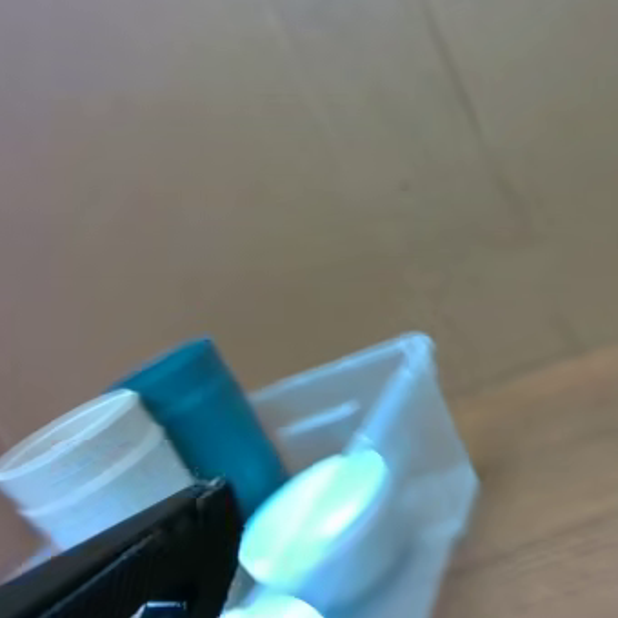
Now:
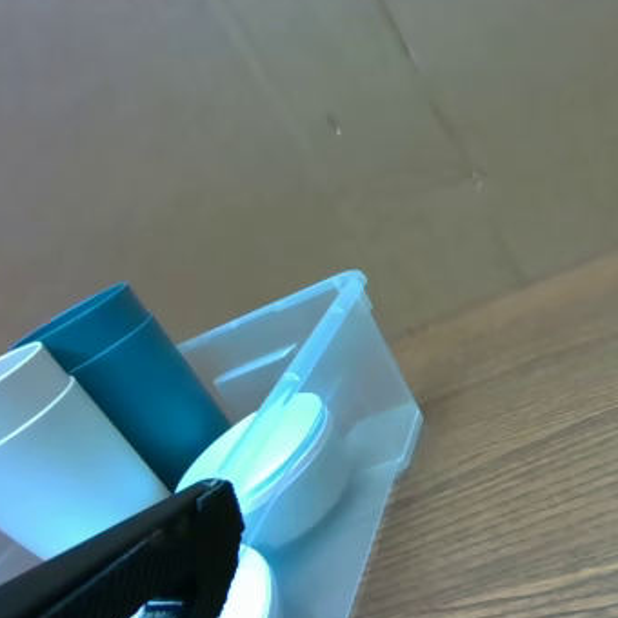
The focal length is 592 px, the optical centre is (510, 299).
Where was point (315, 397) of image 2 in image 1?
[377, 456]
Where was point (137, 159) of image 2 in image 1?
[225, 221]
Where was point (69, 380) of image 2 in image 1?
[154, 427]
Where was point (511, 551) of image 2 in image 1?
out of view
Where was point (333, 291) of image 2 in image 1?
[399, 354]
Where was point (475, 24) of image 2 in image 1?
[543, 108]
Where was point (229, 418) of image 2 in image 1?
[289, 469]
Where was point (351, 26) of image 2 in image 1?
[429, 108]
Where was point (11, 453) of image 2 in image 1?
[100, 494]
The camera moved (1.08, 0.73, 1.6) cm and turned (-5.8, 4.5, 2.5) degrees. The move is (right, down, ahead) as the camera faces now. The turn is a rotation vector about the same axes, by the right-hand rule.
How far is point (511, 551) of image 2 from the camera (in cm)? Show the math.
Same point in image 1: out of view, so can't triangulate
Depth ~ 33.7 cm
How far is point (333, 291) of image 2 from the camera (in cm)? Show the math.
Same point in image 1: (399, 354)
Lens distortion: small
With the camera's turn undone = (399, 354) rotated by (5.8, -4.5, -2.5) degrees = (352, 300)
Disparity in x = 352 - 333 = 19 px
Pixels from centre = 352 - 510 = -158 px
Depth = (focal length * move right - pixels from centre * move ahead) / disparity = (592 * 1.08 - (-158) * 1.6) / 19 = (639.36 - (-252.8)) / 19 = 892.16 / 19 = 47.0 cm
